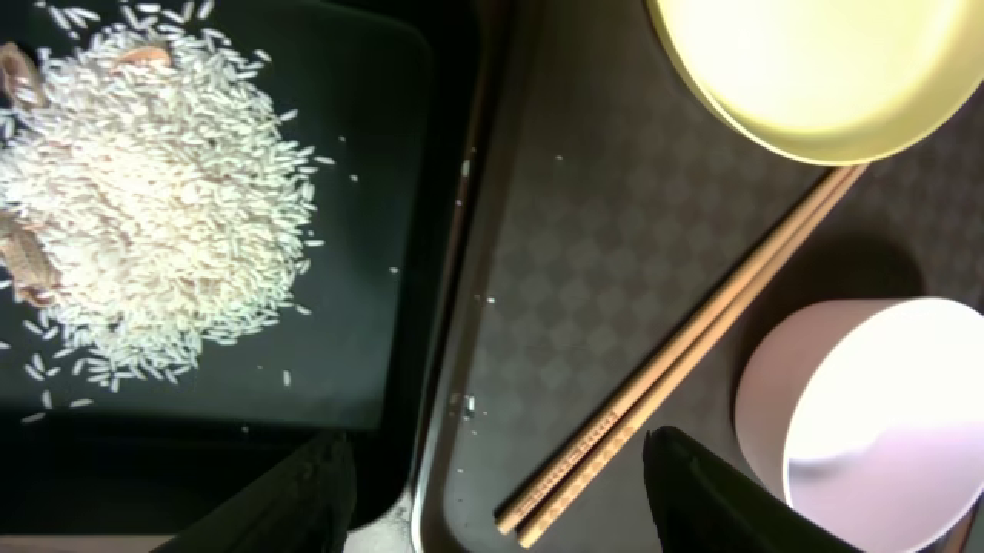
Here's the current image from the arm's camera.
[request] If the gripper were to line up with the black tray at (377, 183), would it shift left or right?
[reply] Left
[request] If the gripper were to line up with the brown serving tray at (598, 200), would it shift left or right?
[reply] Right
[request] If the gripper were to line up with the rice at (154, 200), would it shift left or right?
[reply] Left
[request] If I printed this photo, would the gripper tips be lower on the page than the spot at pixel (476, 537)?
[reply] No
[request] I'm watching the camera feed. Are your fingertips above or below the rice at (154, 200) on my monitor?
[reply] Below
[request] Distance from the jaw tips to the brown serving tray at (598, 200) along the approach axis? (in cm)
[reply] About 13.0 cm
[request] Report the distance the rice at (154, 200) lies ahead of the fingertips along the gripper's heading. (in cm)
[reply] About 9.1 cm
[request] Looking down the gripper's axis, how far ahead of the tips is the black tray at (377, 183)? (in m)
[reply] About 0.112 m
